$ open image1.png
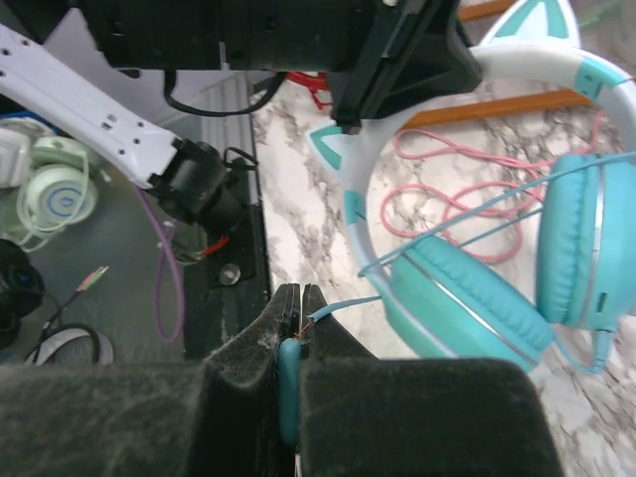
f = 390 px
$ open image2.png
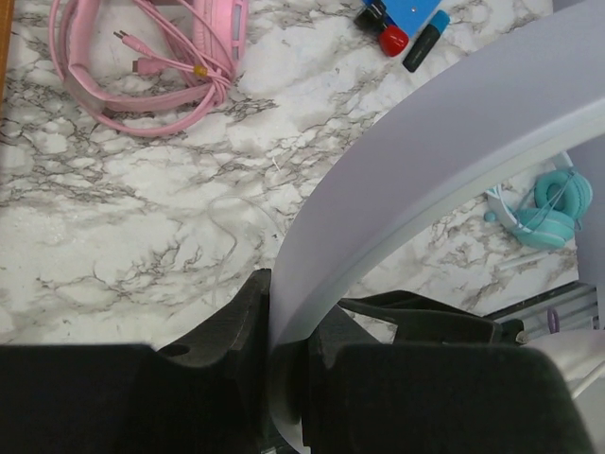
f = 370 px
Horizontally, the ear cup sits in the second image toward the right.
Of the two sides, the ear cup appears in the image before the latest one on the right.
